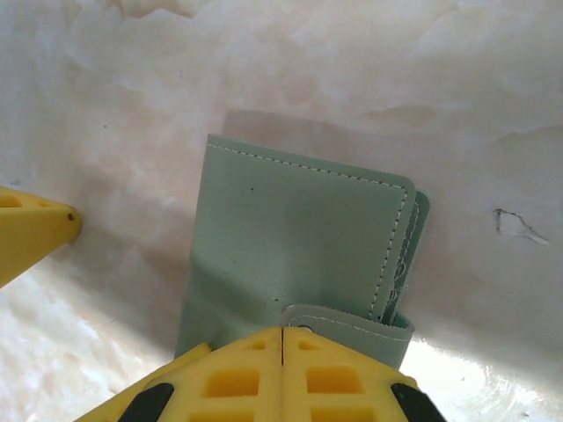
How far away does point (62, 404) sit from the point where this was shot? Answer in m. It's roughly 0.193 m from the lens.
What's the range from the camera to point (413, 362)? Answer in m. That's 0.119 m.
Estimate the camera's range to point (205, 234). Answer in m. About 0.122 m.
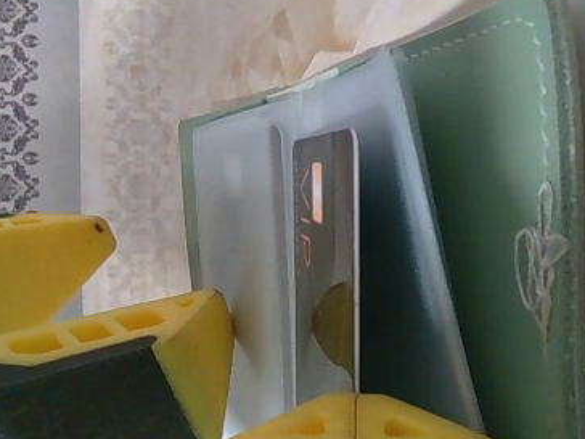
How far away does point (113, 182) sit from the point where this was shot? Answer in m. It's roughly 0.431 m from the lens.
What's the range from the camera to point (450, 114)? Answer in m. That's 0.091 m.
Estimate the camera's range to point (502, 372). Answer in m. About 0.082 m.
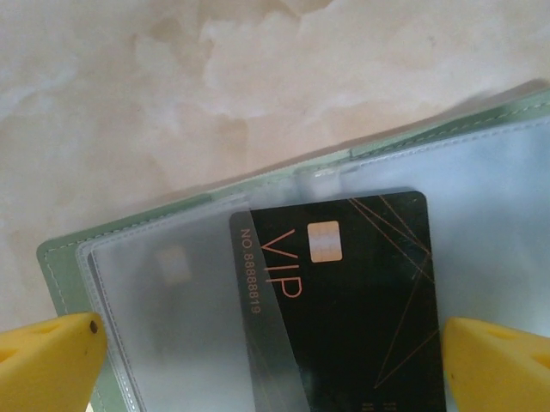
How far away does point (312, 202) sit from the point where this was shot? Answer in m. It's roughly 0.094 m from the lens.
What's the range from the camera to point (164, 154)? Answer in m. That's 0.107 m.
Estimate the camera's range to point (192, 255). Answer in m. About 0.104 m.
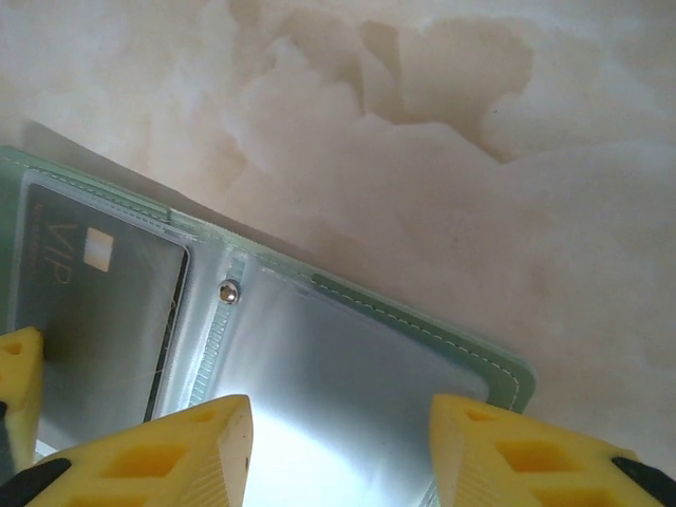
How far away does point (651, 449) sit from the point where this was shot? Answer in m. It's roughly 0.093 m from the lens.
What's the range from the camera to point (405, 107)? Answer in m. That's 0.098 m.
Estimate the camera's range to point (186, 311). Answer in m. About 0.114 m.
